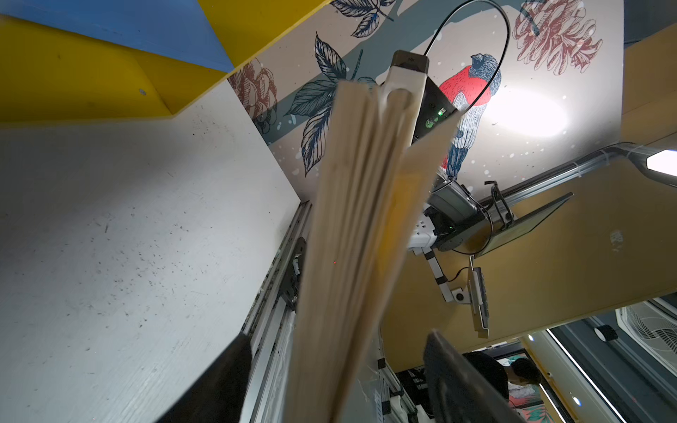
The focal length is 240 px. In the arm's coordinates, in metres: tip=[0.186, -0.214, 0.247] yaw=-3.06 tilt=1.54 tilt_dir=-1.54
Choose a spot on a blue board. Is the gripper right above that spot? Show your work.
Blue board: pixel (165, 28)
Spot straight below the gripper: below the picture
Gap right in the picture ≈ -0.191 m
Gap up in the picture ≈ 0.245 m
Picture right, in the arm's axes = (cos(yaw), sin(yaw)) = (cos(-3.06), sin(-3.06)) = (-0.997, -0.082)
Picture up, in the arm's axes = (-sin(yaw), cos(yaw)) = (0.082, -0.997)
Move = gap right × picture right + gap up × picture up = -0.191 × (-0.997, -0.082) + 0.245 × (0.082, -0.997) = (0.211, -0.229) m
New position = tip + move = (0.186, -0.214) + (0.211, -0.229) = (0.397, -0.443) m
Distance to move = √(0.211² + (-0.229)²) = 0.311 m
Lined up (within 0.02 m)? 0.311 ≥ 0.02, so no
